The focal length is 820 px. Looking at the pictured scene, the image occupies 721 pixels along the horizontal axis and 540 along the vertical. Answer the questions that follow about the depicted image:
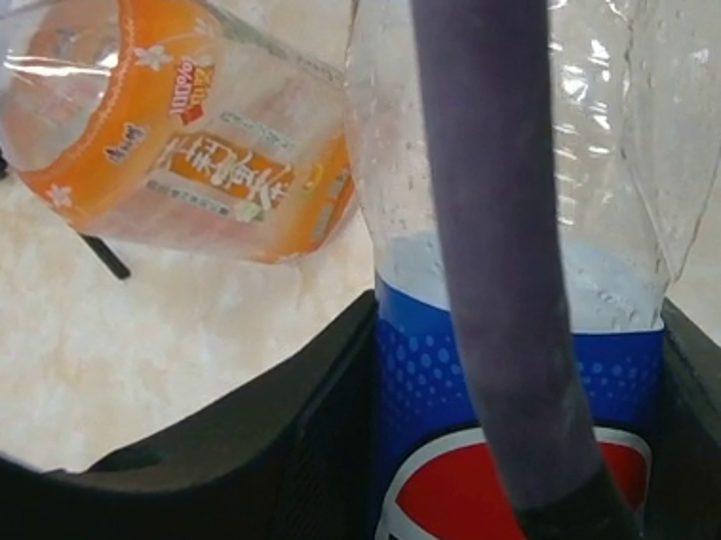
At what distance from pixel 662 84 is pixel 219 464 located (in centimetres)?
6.8

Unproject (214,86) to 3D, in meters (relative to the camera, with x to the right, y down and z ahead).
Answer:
(-0.055, -0.071, 0.327)

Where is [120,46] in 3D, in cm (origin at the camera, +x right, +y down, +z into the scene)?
(-8.5, -8.1, 31.0)

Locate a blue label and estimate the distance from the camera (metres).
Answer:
[425,375], 0.107 metres

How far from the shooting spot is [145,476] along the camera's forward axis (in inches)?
2.86

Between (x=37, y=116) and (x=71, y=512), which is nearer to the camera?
(x=71, y=512)

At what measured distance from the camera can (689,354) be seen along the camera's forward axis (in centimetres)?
10.1

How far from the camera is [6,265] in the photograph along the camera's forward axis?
24.42 inches

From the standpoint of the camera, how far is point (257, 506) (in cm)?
7.8

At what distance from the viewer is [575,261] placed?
0.100 m

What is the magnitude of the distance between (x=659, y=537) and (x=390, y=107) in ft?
0.216

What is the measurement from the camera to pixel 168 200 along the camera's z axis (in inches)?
13.93

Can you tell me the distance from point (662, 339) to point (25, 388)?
53.6 cm

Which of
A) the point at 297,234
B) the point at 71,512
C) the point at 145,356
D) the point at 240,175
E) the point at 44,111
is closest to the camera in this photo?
the point at 71,512

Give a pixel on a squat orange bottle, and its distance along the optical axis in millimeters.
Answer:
(166, 143), 331 millimeters

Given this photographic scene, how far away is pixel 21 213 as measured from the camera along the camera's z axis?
62.3 cm

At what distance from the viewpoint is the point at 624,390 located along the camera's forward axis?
104 mm

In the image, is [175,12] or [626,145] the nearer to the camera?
[626,145]

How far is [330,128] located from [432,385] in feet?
0.945
